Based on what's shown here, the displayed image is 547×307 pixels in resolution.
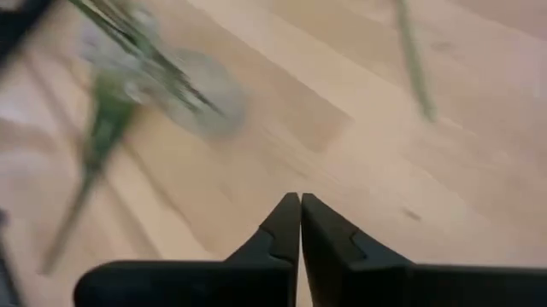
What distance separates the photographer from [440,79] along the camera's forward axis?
24.1cm

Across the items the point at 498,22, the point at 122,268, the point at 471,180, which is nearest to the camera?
the point at 122,268

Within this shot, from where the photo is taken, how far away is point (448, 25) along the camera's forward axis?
0.25 m

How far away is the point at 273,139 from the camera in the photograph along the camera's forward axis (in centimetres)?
28.2

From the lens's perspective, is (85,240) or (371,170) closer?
(371,170)

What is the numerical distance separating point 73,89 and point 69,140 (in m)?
0.09

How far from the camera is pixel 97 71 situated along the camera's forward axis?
0.40 m

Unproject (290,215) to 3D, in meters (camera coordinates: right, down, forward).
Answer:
(0.005, 0.018, 0.082)

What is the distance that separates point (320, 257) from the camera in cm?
7.5

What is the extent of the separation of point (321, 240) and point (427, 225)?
7.20 inches

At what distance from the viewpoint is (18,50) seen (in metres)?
0.51

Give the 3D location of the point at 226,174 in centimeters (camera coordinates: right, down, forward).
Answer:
(-5.0, 2.1, 29.0)

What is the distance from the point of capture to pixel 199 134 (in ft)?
1.03

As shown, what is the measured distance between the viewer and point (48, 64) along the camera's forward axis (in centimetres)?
46.7

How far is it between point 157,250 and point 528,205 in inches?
13.04

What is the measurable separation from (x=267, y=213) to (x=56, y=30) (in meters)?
0.52

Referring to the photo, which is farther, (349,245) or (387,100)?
(387,100)

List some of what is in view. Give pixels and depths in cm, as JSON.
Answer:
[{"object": "thin green stem", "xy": [410, 51], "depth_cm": 25.7}]
